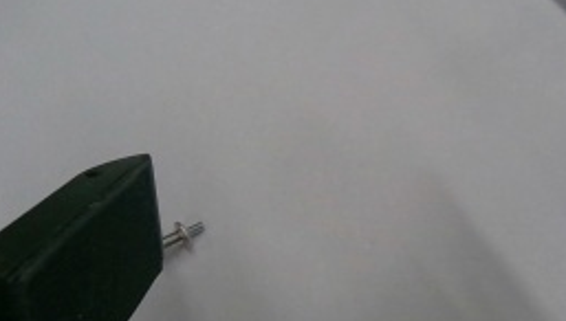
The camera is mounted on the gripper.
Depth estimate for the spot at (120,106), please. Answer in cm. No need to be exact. around 19 cm
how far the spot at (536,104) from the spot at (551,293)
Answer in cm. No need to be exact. around 6 cm
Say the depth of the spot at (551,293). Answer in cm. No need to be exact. around 13 cm
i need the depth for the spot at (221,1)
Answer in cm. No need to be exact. around 20 cm
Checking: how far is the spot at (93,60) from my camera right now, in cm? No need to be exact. around 21 cm
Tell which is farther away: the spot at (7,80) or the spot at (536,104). the spot at (7,80)
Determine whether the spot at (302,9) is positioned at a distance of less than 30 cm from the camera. yes
